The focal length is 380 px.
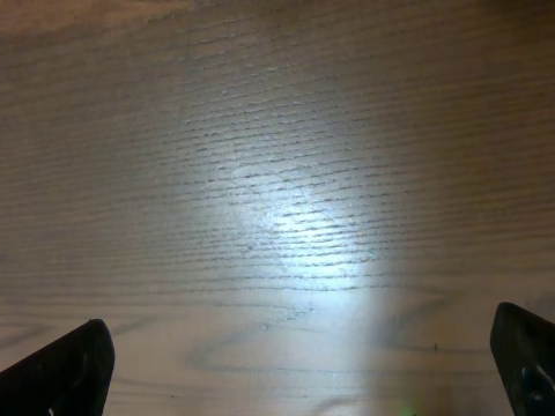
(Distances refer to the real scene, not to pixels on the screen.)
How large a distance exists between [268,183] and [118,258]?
11.1 cm

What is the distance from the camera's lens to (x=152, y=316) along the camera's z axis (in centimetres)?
26.1

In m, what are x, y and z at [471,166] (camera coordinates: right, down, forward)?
(0.097, -0.021, 0.184)

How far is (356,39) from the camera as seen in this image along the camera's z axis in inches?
6.39

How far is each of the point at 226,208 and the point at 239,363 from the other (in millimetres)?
130

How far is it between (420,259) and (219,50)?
0.15 metres

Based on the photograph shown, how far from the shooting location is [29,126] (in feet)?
0.66

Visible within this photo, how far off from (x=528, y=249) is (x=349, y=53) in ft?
0.48

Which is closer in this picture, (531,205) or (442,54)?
(442,54)

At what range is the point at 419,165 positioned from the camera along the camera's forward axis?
0.612 feet

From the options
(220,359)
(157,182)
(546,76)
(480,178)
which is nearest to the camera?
(546,76)

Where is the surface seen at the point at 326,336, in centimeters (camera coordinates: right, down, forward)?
(3.3, 8.7, 25.2)

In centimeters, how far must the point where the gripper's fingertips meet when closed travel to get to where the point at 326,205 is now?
11.7

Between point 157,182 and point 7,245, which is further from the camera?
point 7,245

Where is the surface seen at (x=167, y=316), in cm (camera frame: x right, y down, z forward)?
(-7.5, 7.4, 25.9)

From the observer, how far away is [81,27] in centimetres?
17.4

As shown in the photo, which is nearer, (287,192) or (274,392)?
(287,192)

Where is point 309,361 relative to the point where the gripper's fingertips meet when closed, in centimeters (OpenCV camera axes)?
(1.9, 7.4, 17.1)

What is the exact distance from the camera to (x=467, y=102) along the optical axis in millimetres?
169

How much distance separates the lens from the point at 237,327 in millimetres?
257

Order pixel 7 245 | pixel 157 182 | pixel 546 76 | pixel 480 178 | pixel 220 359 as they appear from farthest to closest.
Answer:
1. pixel 220 359
2. pixel 7 245
3. pixel 157 182
4. pixel 480 178
5. pixel 546 76

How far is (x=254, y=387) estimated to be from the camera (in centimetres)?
28.7

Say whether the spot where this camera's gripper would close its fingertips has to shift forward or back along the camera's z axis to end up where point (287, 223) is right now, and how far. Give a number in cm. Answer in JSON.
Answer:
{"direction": "forward", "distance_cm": 11.7}

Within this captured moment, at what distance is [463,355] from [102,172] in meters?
0.25

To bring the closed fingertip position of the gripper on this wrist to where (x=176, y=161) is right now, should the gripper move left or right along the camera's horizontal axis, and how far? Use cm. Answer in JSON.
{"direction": "left", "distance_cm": 5.7}

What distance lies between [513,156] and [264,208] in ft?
0.42

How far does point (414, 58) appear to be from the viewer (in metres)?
0.16
